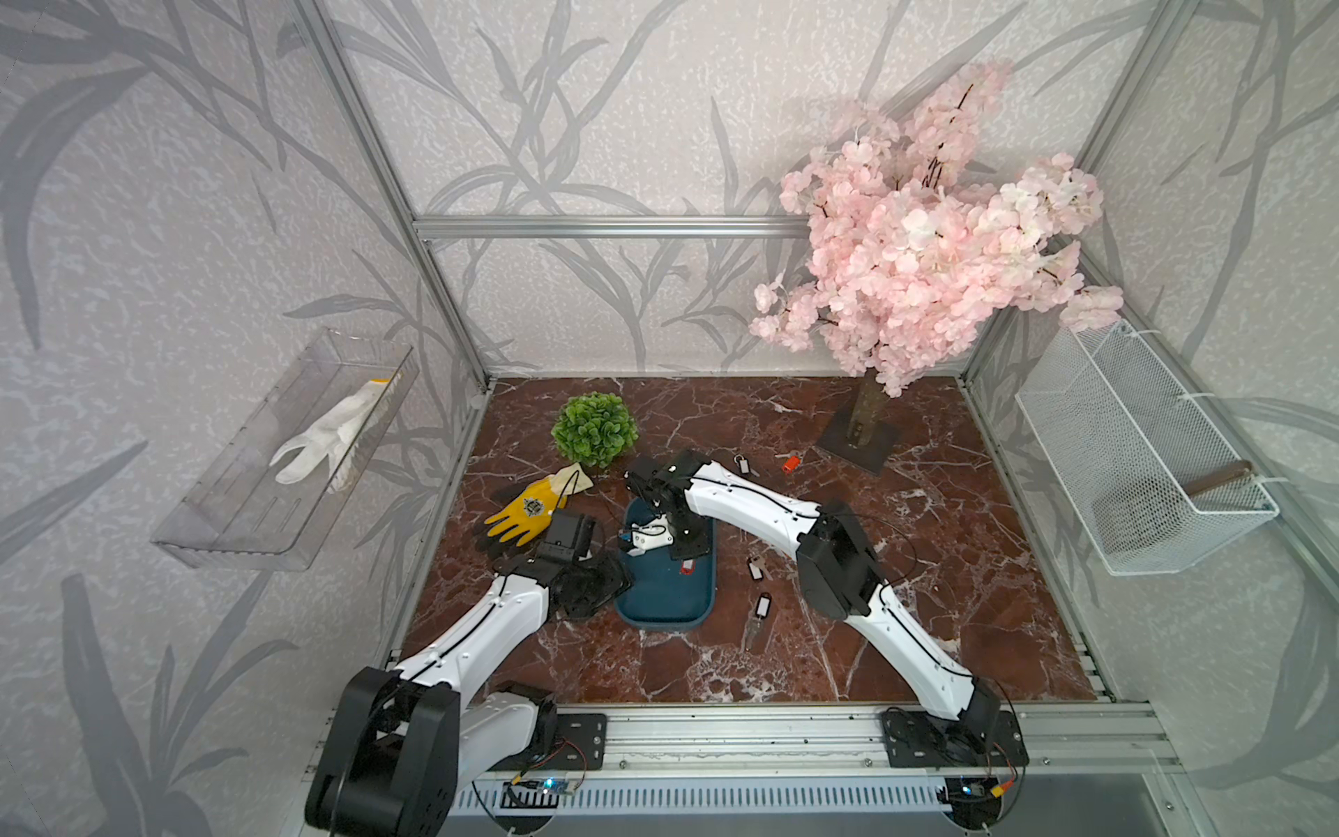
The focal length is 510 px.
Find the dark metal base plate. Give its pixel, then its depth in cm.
(874, 455), 108.4 cm
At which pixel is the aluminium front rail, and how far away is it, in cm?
(654, 745), 76.0 cm
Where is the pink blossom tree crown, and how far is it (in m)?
(897, 288), 0.670 m
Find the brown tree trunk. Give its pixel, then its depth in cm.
(860, 430), 105.4 cm
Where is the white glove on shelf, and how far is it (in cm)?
(337, 438), 64.6 cm
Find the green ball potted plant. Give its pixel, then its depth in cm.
(596, 429), 95.7 cm
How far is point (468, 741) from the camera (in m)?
0.506
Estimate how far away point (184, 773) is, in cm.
56.3
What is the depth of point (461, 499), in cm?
101.7
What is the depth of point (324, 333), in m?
0.764
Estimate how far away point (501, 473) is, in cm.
105.6
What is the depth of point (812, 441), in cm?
111.0
